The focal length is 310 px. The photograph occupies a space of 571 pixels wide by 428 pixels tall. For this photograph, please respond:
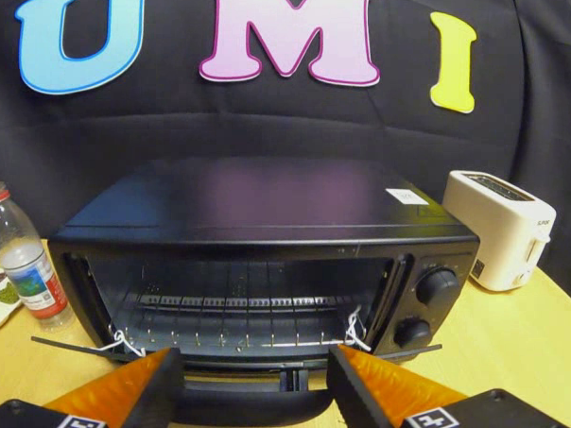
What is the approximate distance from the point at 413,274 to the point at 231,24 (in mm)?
568

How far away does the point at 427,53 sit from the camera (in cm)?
55.6

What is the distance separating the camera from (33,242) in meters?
0.244

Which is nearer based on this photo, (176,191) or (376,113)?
(176,191)

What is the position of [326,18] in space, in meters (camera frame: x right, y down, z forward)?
(0.096, -0.454, 0.489)

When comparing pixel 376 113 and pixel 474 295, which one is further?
pixel 376 113

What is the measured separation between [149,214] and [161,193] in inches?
2.20

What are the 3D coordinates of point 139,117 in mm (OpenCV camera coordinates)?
(-283, -221, 522)

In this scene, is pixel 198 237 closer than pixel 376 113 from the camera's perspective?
Yes

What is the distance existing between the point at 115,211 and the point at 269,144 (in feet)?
1.396

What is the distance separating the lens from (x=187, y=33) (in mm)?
460

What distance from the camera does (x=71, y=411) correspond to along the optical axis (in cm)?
6.1

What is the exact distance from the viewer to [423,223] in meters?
0.231

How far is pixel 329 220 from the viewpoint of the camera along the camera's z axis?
0.228 metres

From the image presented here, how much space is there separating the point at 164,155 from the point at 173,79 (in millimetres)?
178

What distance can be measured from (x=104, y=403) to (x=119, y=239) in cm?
13.5

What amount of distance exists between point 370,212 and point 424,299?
9.6cm

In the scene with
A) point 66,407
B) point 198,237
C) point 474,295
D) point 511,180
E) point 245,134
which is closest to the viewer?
point 66,407

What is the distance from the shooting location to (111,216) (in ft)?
0.713

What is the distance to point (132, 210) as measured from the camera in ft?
0.763

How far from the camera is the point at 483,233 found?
0.439 meters

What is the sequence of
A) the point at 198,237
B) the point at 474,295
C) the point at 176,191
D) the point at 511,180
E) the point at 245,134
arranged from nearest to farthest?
the point at 198,237
the point at 176,191
the point at 474,295
the point at 245,134
the point at 511,180

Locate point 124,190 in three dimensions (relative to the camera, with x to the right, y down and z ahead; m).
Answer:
(-0.166, -0.029, 0.283)
